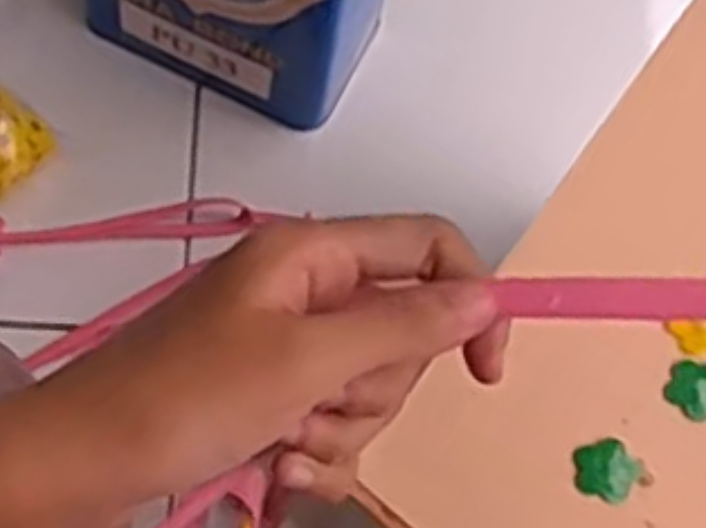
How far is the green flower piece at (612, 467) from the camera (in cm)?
48.1
